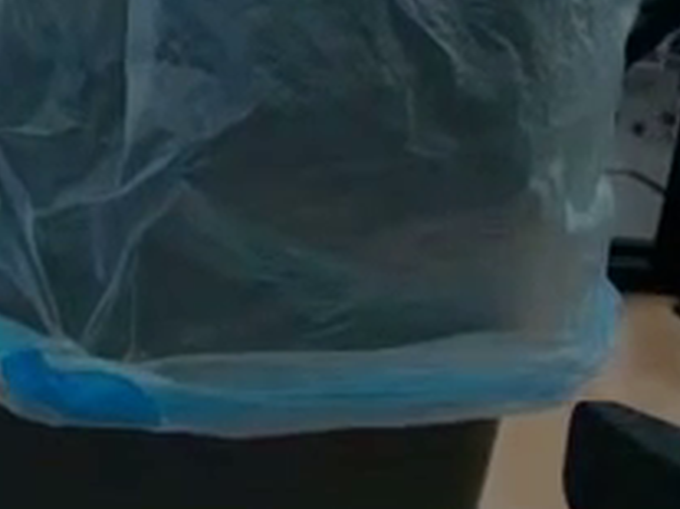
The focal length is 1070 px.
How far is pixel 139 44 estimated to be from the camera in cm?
24.5

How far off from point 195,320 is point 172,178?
0.124 feet

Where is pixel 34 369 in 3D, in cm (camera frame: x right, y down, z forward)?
(-7.5, 2.8, 25.3)

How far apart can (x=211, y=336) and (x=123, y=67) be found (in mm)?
72

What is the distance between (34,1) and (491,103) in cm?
11.6

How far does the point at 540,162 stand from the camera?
11.40 inches

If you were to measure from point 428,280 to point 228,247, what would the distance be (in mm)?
56

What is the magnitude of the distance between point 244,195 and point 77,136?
0.143 ft

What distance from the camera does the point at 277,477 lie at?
0.332m

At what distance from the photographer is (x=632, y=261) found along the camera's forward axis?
855 mm

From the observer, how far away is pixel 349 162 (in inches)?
10.56

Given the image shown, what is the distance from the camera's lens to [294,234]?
270 millimetres

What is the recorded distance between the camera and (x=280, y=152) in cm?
26.0

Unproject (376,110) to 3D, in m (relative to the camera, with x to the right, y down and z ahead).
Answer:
(0.007, -0.035, 0.266)

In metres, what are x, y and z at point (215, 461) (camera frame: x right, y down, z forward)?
(-0.039, 0.063, 0.323)

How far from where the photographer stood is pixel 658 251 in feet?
2.804

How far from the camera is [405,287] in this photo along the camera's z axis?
28.7cm
